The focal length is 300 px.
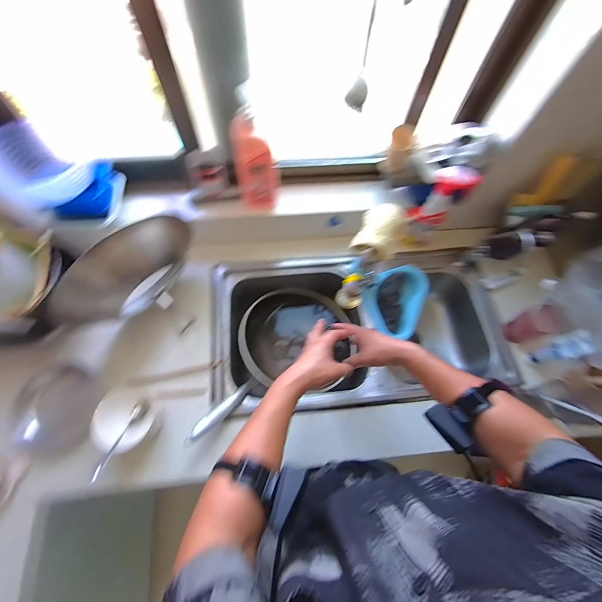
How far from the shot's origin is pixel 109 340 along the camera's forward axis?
2.462 feet

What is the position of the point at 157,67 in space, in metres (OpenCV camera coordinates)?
(-0.267, -0.435, 0.570)

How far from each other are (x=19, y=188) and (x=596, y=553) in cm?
104.2

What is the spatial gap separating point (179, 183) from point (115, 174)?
0.144 meters

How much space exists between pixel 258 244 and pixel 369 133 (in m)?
0.401

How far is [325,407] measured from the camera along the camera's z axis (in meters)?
0.738

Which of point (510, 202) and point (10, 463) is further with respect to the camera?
point (510, 202)

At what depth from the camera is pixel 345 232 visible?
86.5 cm

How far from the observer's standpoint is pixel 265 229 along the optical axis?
2.873ft

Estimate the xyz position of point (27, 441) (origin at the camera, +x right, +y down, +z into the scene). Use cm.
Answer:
(-58.7, 30.2, 65.6)

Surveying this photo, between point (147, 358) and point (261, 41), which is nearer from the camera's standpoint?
point (261, 41)

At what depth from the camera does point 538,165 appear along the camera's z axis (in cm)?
72.1

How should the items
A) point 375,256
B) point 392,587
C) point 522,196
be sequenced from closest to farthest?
point 392,587 < point 375,256 < point 522,196

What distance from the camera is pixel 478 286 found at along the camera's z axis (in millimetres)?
854

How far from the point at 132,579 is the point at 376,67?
153.4 cm

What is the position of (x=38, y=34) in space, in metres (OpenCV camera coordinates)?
(-0.537, -0.543, 0.626)

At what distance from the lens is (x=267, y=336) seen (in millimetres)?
904

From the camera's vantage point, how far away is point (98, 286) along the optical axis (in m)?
0.599

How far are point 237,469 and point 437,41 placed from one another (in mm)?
805

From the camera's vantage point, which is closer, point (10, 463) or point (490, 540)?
point (490, 540)

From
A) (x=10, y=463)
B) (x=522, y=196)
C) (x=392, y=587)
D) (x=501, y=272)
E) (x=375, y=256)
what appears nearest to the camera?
(x=392, y=587)

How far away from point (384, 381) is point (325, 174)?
556 mm

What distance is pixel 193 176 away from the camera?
2.501 feet
